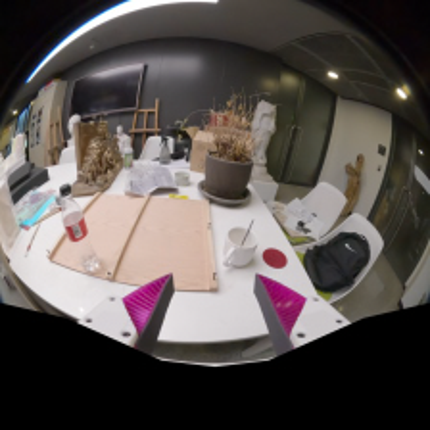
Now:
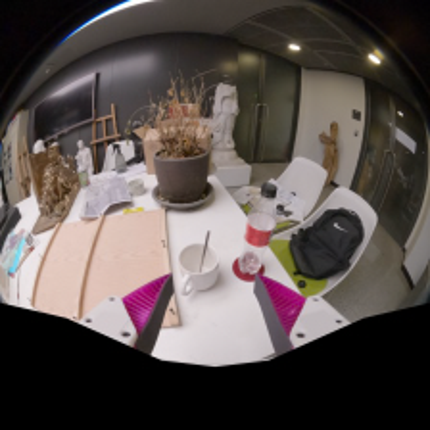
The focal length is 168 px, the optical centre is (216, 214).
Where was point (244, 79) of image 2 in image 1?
[284, 99]
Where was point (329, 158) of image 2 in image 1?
[351, 189]
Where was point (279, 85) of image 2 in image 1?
[315, 110]
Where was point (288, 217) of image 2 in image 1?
[306, 234]
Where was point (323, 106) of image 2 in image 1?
[353, 137]
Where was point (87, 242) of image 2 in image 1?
[131, 213]
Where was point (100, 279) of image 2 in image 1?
[144, 245]
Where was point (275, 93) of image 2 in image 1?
[310, 117]
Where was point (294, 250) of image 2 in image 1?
[308, 262]
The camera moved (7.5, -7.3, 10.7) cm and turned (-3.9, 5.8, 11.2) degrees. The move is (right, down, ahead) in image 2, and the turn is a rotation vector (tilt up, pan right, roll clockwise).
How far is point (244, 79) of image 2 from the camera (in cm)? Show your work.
Same point in image 1: (284, 99)
Lens distortion: too large to triangulate
Estimated depth ≈ 231.4 cm
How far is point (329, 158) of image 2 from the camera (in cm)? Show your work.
Same point in image 1: (351, 189)
Lens distortion: too large to triangulate
Estimated depth ≈ 251.8 cm
